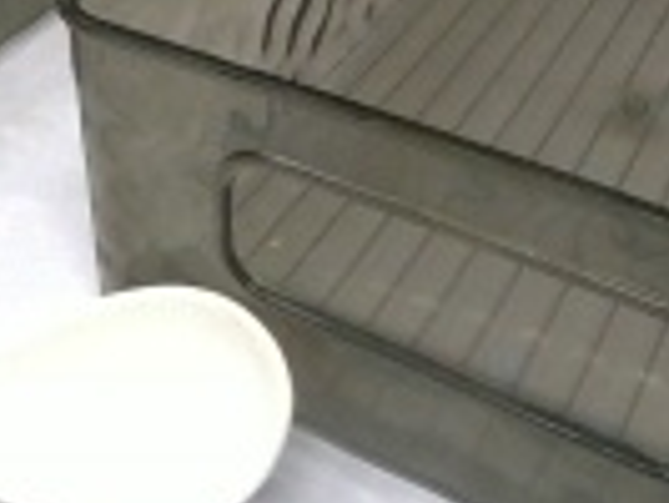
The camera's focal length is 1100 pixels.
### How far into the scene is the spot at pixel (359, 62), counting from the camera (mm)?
294 mm.

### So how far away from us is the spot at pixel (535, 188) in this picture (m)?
0.148 m.

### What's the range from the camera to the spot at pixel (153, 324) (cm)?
Estimated at 19.4 cm.

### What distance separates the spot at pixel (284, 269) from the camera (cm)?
Maybe 24.0 cm.

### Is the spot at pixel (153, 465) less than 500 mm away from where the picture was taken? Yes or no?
yes

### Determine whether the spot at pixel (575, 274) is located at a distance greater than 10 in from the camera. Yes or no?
no

